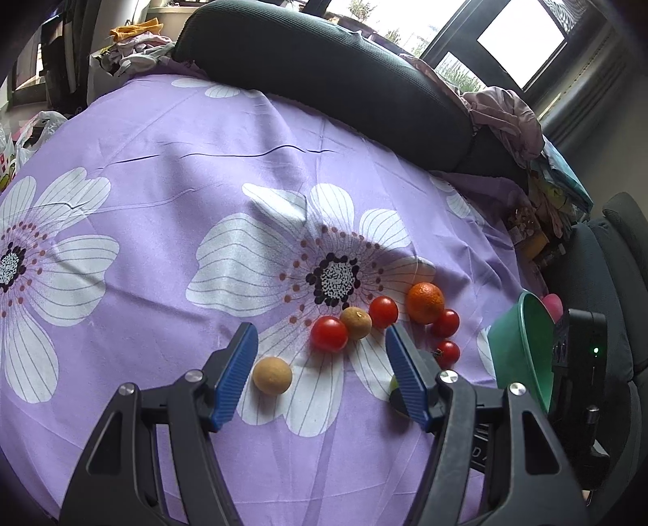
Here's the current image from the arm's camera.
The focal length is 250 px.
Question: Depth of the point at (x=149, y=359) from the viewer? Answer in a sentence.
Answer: The depth is 11 cm.

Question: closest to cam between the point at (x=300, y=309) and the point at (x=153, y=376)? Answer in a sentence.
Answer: The point at (x=153, y=376) is closest.

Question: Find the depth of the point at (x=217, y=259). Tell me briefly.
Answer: 16 cm.

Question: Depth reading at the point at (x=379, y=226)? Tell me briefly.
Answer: Approximately 26 cm.

